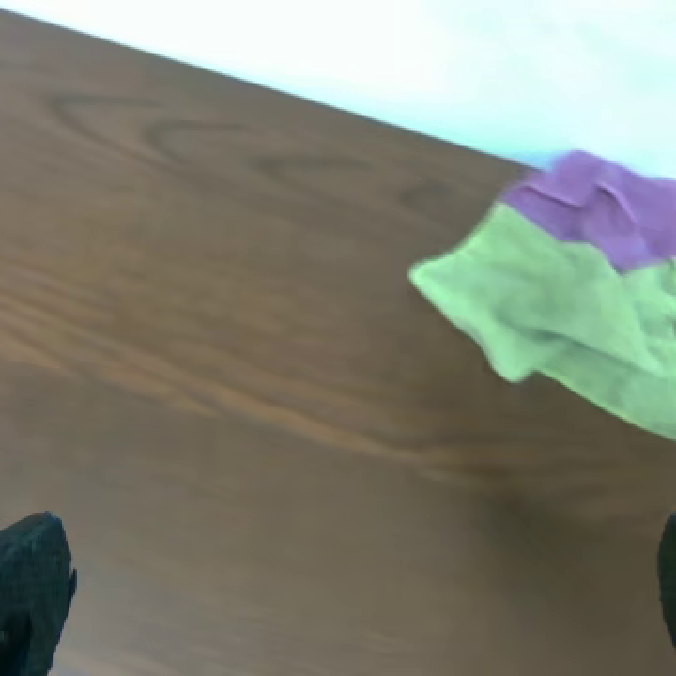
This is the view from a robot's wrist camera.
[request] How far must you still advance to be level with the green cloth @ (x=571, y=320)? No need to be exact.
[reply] 37 cm or so.
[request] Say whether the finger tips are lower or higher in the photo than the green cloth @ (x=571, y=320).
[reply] In the photo, the finger tips appear lower than the green cloth @ (x=571, y=320).
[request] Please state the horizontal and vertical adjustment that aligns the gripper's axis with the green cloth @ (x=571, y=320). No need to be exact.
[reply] Go 17 cm to the right and 12 cm down.
